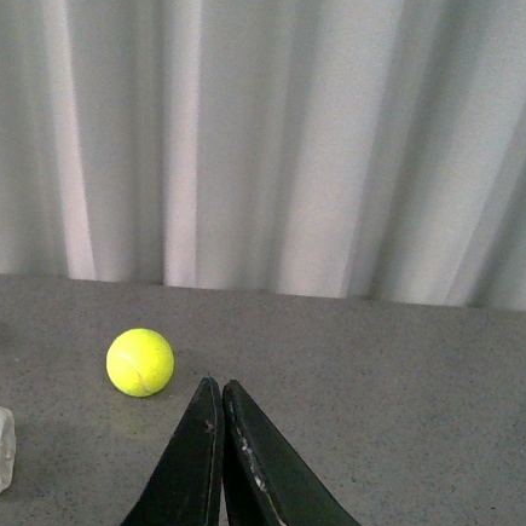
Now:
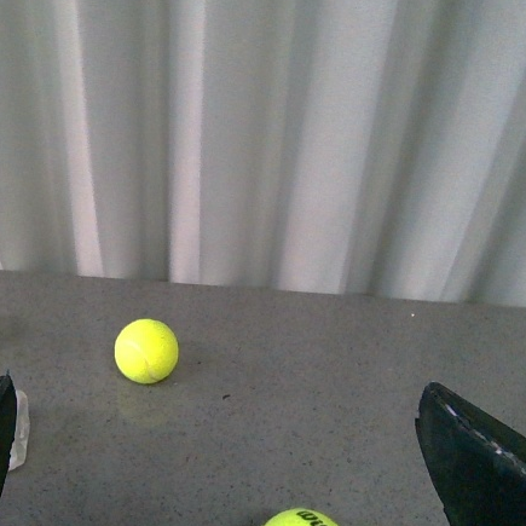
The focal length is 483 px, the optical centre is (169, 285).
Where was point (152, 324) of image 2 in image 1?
[146, 335]
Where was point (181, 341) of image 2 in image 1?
[177, 350]
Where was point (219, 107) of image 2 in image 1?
[216, 103]
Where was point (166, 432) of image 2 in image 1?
[160, 449]
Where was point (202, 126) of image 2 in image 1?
[198, 124]
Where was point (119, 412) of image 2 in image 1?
[111, 428]
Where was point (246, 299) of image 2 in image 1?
[244, 303]
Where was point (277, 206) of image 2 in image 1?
[276, 207]
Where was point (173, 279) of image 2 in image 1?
[168, 283]
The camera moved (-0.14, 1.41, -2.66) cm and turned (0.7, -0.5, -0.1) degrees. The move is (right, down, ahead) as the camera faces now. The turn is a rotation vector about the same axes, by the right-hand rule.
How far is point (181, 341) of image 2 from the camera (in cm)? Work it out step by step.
Same point in image 1: (177, 350)
Lens distortion: small
Corrected for the turn = (177, 350) rotated by (-0.7, 0.5, 0.1) degrees = (181, 356)
Disparity in y = 356 − 341 = 15 px
Pixels from centre = 356 − 285 = 71 px
Depth = (focal length × move down − pixels from centre × move ahead) ÷ disparity = (483 × 1.41 − 71 × (-2.66)) ÷ 15 = (681.03 − (-188.86)) ÷ 15 = 869.89 ÷ 15 = 58.0 cm
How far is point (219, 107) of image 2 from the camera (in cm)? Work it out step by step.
Same point in image 1: (216, 103)
Lens distortion: small
Corrected for the turn = (216, 103) rotated by (-0.7, 0.5, 0.1) degrees = (220, 110)
Disparity in y = 110 − 107 = 3 px, too small to triangulate
Depth ≈ 57.2 cm
